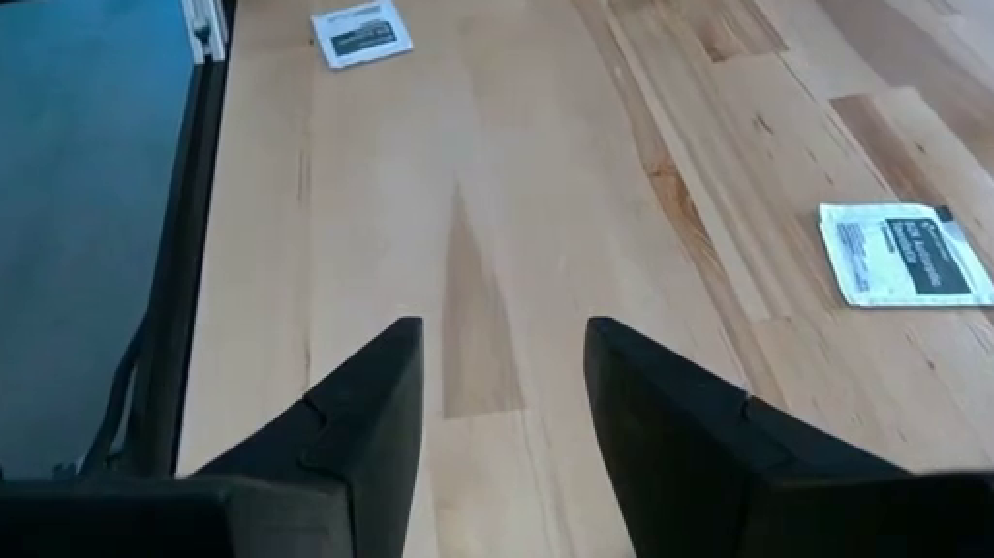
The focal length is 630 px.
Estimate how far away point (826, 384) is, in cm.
22.8
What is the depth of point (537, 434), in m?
0.227
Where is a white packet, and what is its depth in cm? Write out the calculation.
Location: (903, 262)
Edges: (828, 254), (973, 254)
Size in pixels = 973 − 828 = 145 px
Physical size ≈ 5.7 cm
Distance = focal length × physical size ÷ size in pixels = 630 × 5.7 ÷ 145 = 24.8 cm
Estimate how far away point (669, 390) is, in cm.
7.6
